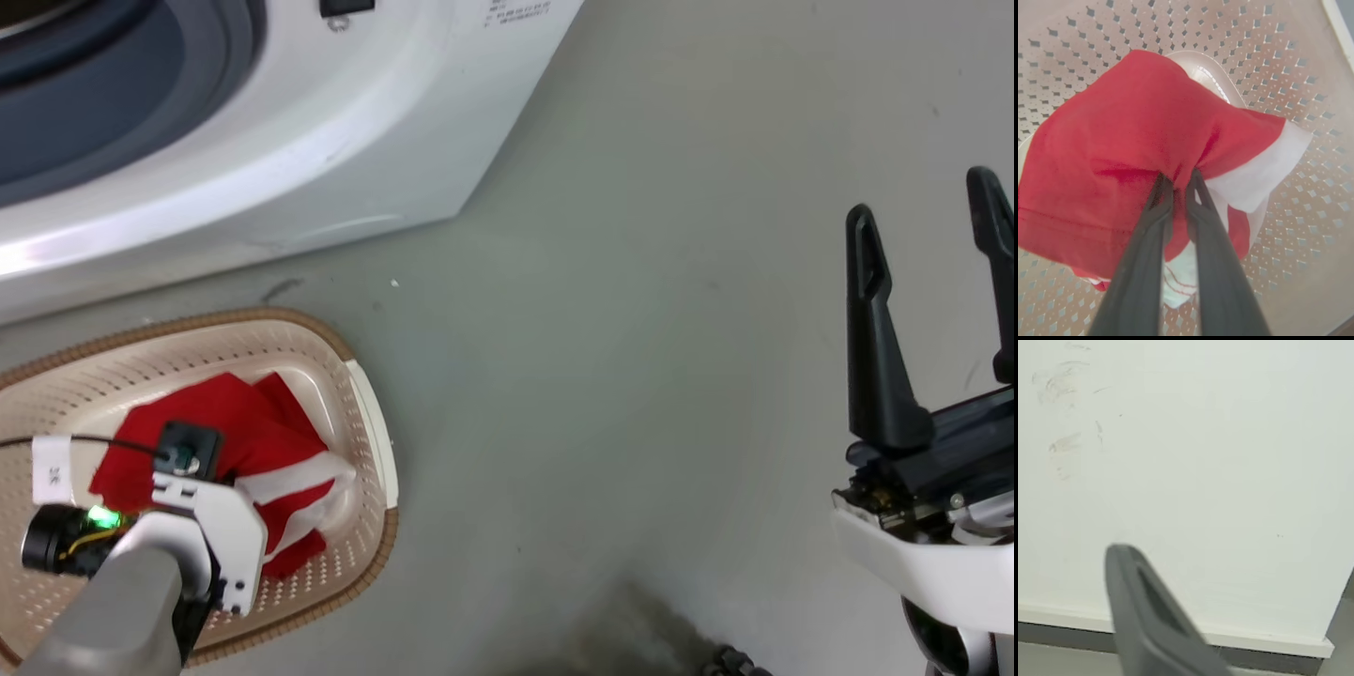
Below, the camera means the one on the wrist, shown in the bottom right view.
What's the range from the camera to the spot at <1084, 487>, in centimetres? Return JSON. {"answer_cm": 89.9}
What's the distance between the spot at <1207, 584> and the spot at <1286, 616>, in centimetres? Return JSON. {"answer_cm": 15.8}
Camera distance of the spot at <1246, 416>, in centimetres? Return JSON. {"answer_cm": 92.2}
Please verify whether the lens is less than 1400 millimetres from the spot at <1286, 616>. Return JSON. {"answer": true}
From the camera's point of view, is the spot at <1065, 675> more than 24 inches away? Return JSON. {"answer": true}
